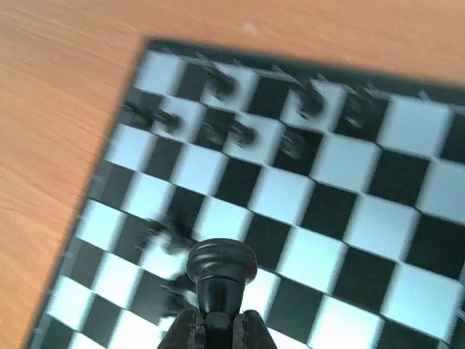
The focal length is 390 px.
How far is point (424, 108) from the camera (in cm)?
23.2
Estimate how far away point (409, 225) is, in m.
0.222
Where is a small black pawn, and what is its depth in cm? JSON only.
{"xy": [223, 83], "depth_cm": 27.4}
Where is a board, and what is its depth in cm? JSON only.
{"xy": [374, 228], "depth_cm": 22.9}
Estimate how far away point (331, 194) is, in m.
0.242
